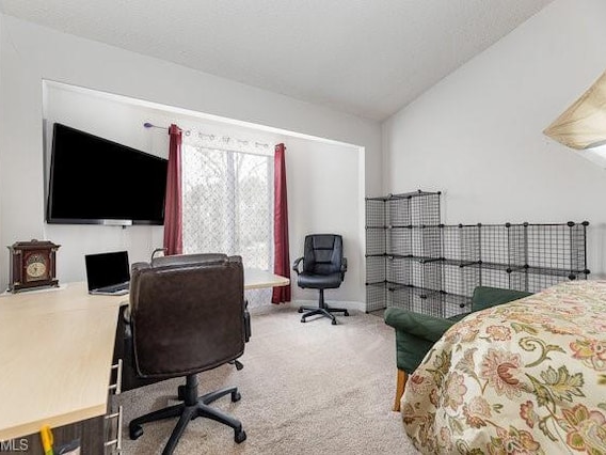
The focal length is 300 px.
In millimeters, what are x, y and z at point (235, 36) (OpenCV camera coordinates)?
(-531, -1485, 2349)

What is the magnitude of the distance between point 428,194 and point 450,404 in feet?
9.62

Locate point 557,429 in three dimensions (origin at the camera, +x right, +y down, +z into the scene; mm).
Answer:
(655, 522, 801)

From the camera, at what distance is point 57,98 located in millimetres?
2526

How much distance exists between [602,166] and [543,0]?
1455 mm

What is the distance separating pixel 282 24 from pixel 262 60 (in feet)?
1.32

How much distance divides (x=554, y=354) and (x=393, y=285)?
3.30 metres

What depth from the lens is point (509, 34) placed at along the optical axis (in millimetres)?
2932

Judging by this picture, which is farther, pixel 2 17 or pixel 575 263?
pixel 575 263

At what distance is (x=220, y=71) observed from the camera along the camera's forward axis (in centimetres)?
268

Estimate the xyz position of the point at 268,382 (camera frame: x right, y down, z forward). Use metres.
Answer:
(-0.26, 1.17, 2.27)

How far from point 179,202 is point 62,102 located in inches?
51.8

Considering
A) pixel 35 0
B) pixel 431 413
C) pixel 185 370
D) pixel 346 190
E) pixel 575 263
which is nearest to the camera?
pixel 431 413

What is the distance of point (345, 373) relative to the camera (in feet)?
7.93

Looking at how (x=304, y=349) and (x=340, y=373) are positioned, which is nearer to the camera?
(x=340, y=373)

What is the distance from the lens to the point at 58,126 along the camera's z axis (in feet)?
6.62

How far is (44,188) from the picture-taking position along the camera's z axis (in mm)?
2038

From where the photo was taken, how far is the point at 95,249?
8.95 ft

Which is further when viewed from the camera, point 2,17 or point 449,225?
point 449,225

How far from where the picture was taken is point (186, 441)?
1.64m

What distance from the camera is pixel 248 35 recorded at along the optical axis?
2.36 meters

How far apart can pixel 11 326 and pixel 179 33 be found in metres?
2.11

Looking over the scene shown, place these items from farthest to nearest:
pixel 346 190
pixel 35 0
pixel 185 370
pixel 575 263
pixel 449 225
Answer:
pixel 346 190
pixel 449 225
pixel 575 263
pixel 35 0
pixel 185 370
